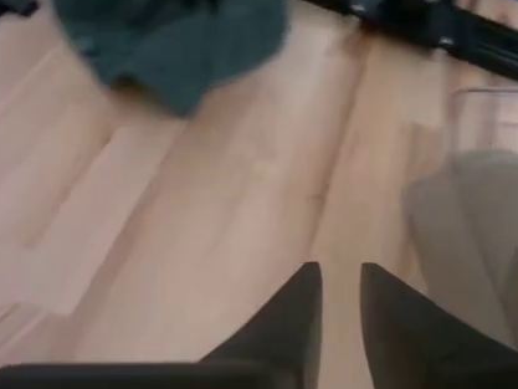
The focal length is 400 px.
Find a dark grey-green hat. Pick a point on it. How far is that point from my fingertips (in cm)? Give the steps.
Where the fingertips would meet: pixel (345, 279), depth ≈ 10.9 cm
Dark grey-green hat: pixel (169, 36), depth ≈ 32.6 cm
Forward = object depth - fingertip depth = 32.6 - 10.9 = 21.7 cm
Right of the fingertips ≈ -12.1 cm
Down from the fingertips ≈ -16.0 cm
Straight-line distance = √(forward² + right² + down²) = √(21.7² + (-12.1)² + (-16.0)²) = 29.6 cm
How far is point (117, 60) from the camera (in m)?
0.349
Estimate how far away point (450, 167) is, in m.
0.333
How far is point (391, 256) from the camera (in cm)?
32.9
